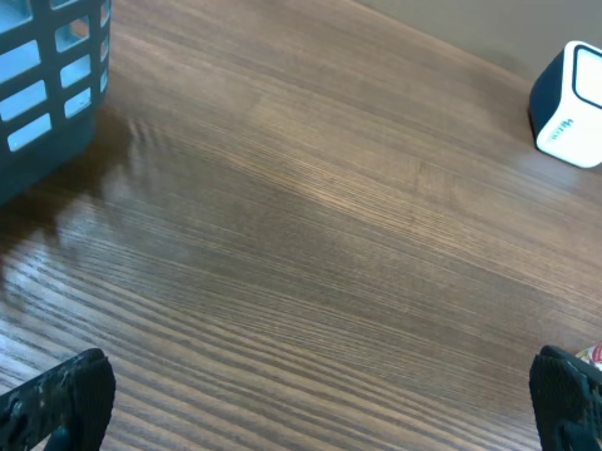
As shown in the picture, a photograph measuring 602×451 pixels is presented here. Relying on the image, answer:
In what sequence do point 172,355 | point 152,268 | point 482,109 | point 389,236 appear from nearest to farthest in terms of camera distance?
point 172,355 → point 152,268 → point 389,236 → point 482,109

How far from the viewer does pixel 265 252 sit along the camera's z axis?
0.920 ft

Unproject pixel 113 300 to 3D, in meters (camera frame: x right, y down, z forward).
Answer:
(-0.105, 0.042, 0.235)

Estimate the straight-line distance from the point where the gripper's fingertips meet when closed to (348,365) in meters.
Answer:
0.17

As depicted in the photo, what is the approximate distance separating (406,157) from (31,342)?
319mm

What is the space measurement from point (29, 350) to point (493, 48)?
61.8 cm

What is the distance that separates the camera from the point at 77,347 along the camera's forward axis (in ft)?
0.71

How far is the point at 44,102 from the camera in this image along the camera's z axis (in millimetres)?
217

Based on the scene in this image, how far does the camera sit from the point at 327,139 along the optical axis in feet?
1.20

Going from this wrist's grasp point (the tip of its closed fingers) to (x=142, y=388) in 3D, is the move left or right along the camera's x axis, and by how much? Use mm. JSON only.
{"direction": "left", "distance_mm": 86}

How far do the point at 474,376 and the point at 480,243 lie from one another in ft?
0.40

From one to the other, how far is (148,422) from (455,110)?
429mm

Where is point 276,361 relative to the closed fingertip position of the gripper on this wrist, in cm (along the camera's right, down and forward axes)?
(-1.9, 4.6, 14.4)

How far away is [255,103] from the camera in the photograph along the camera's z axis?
0.37 metres

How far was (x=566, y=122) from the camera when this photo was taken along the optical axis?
1.412ft

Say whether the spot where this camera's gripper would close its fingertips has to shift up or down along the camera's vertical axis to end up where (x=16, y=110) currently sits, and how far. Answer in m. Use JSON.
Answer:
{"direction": "up", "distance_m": 0.089}

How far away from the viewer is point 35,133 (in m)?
0.23

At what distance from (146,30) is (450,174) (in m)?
0.32

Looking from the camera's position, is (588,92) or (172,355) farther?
(588,92)

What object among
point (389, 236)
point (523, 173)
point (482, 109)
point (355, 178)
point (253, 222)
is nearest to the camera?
point (253, 222)

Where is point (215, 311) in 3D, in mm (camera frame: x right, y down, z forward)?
(-51, 51, 247)

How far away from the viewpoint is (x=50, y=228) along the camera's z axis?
0.818ft

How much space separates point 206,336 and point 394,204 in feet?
0.62

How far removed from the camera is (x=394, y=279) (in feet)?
0.97

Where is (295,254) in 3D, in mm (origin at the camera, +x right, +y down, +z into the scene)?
(-4, 21, 285)

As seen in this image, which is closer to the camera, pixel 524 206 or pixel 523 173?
pixel 524 206

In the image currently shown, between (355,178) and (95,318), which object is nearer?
(95,318)
